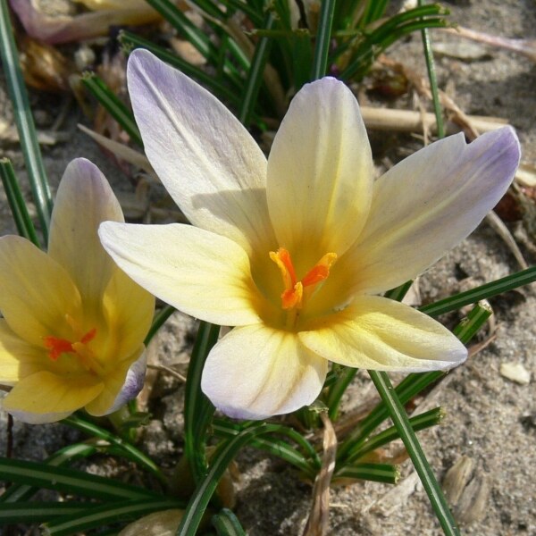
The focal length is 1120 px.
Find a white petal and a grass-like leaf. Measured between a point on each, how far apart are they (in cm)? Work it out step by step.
White petal: pixel (201, 152), depth ≈ 18.4 cm
Grass-like leaf: pixel (198, 402), depth ≈ 19.6 cm
Difference across the image ≈ 4.3 cm
Depth difference = 19.6 − 18.4 = 1.2 cm
Distance = √(difference across the image² + depth difference²) = √(4.3² + 1.2²) = 4.5 cm
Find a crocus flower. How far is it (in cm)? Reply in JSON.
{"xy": [299, 237], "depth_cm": 19.5}
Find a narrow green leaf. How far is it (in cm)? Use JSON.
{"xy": [410, 386], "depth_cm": 19.8}
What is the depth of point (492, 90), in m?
0.282
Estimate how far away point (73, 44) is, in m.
0.288
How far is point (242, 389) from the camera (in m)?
0.165
